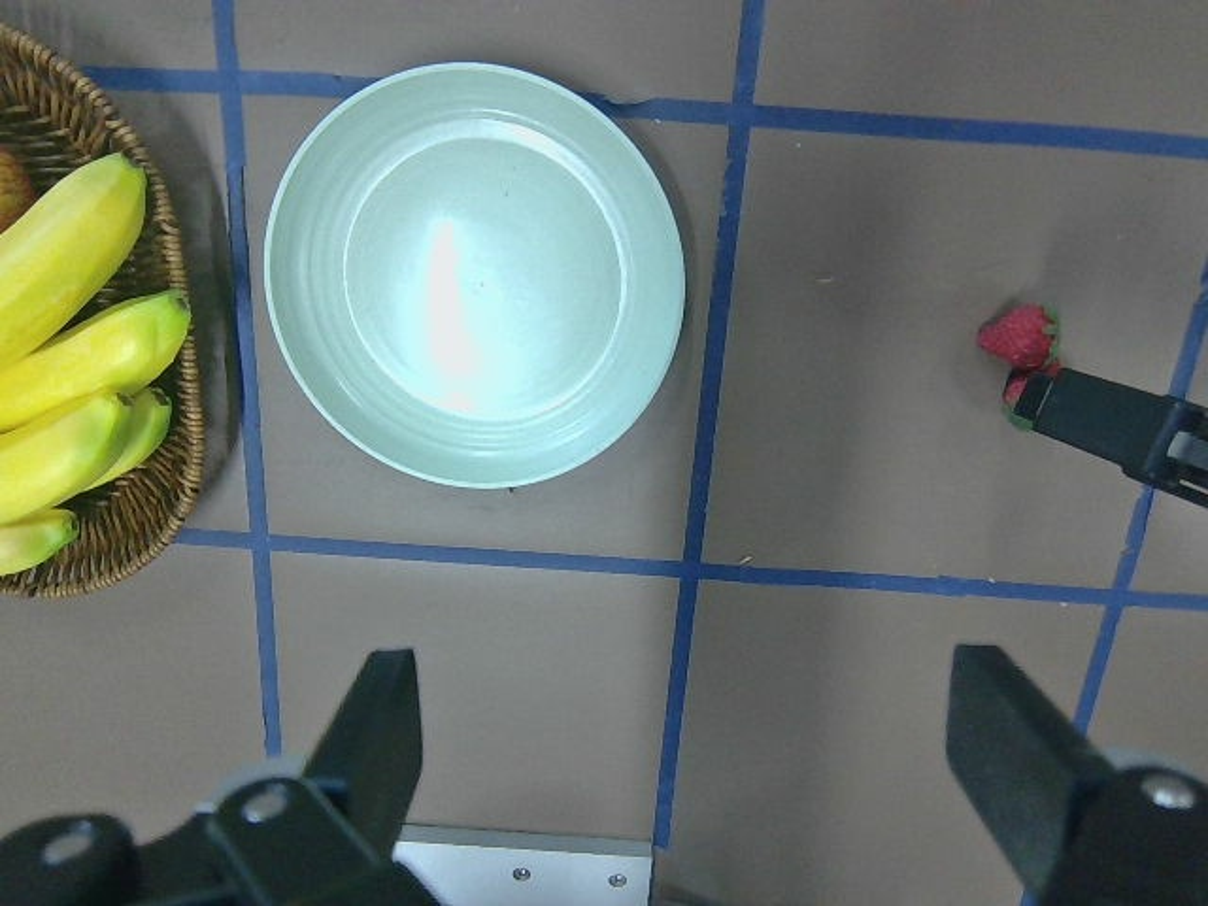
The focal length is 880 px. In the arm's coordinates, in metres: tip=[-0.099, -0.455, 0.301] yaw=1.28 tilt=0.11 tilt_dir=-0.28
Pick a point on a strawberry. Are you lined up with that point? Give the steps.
Strawberry: pixel (1022, 338)
Where the gripper would land: (654, 351)
Gap right in the image ≈ 0.172 m
Gap up in the image ≈ 0.005 m
Image right, in the arm's axes = (cos(yaw), sin(yaw)) = (cos(1.28), sin(1.28)) = (0.287, 0.958)
Image up, in the arm's axes = (-sin(yaw), cos(yaw)) = (-0.958, 0.287)
Move = gap right * image right + gap up * image up = 0.172 * (0.287, 0.958) + 0.005 * (-0.958, 0.287) = (0.045, 0.166) m
New position = tip + move = (-0.099, -0.455) + (0.045, 0.166) = (-0.054, -0.289) m
Distance to move = sqrt(0.045^2 + 0.166^2) = 0.172 m
Lined up (within 0.02 m)? 0.172 >= 0.02, so no
